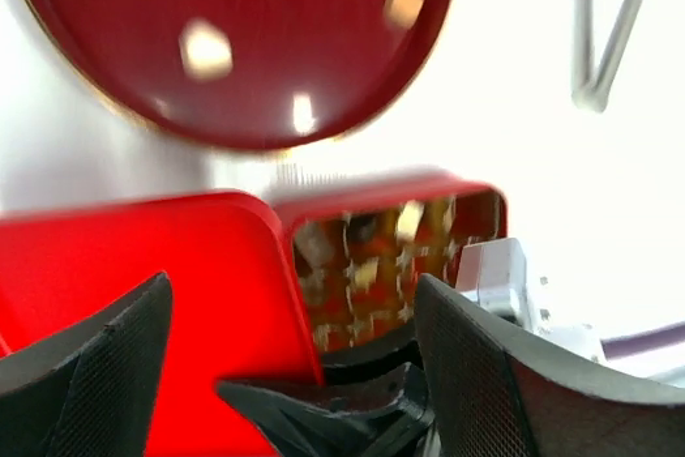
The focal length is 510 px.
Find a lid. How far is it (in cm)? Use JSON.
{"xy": [245, 28], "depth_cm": 35.1}
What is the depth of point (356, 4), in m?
0.375
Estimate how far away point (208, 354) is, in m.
0.269
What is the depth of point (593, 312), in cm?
54.0
